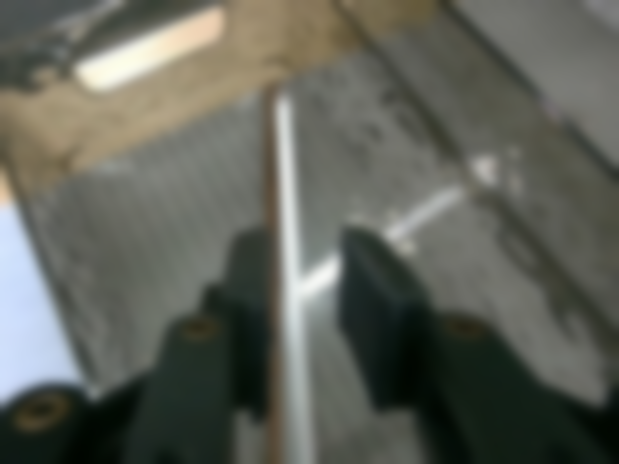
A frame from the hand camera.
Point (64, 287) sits 14.1 cm from the camera.
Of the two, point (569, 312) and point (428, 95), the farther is point (428, 95).
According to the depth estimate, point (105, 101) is 22.1 cm from the camera.
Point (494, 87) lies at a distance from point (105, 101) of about 19.3 cm.
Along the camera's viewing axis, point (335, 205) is 23.0 cm out.
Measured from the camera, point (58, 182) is 21.1 cm away.
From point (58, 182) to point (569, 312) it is 23.6 cm.
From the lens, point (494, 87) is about 18.5 cm away.
